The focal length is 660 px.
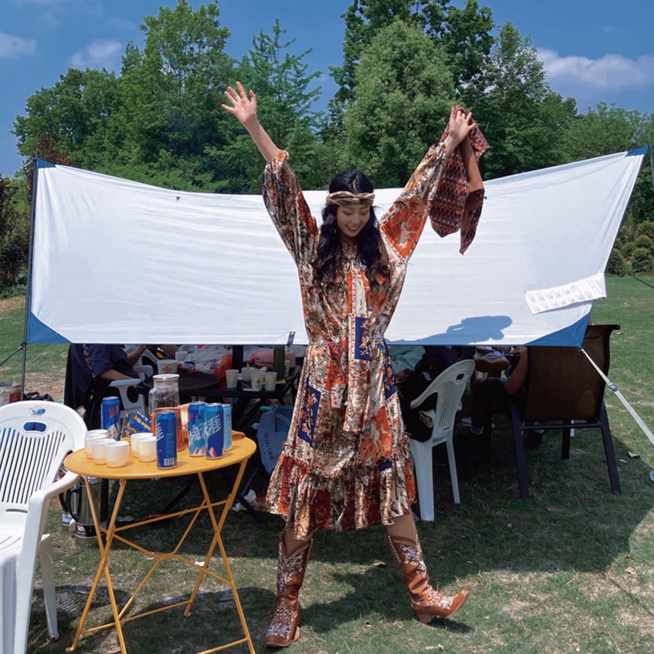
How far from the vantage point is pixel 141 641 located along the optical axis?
2677mm

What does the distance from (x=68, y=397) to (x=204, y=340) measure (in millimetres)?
1234

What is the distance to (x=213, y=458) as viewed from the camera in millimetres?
2410

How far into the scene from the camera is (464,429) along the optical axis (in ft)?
18.0

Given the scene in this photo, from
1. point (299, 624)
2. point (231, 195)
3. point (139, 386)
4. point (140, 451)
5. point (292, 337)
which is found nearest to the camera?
point (140, 451)

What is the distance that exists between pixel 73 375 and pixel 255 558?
1.67m

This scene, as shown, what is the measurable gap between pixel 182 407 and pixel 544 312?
1.88m

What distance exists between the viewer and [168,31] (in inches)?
1288

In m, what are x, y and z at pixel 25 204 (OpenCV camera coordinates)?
(-9.39, -3.81, 20.55)

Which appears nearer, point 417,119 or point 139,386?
point 139,386

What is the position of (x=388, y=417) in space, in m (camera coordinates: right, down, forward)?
(0.25, 0.36, 2.65)

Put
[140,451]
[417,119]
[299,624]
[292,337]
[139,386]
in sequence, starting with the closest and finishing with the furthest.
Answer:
[140,451], [299,624], [292,337], [139,386], [417,119]

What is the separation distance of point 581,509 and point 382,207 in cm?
244

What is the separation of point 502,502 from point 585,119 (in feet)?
123

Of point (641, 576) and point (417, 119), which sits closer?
point (641, 576)

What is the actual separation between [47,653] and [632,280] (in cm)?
2150

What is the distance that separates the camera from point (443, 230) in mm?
3202

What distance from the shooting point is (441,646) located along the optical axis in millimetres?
2619

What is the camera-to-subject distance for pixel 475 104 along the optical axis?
1089 inches

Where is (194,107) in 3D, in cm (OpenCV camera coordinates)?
(-614, -1015, 3052)

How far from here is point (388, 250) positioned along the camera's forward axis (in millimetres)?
2747

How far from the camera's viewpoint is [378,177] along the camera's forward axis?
953 inches
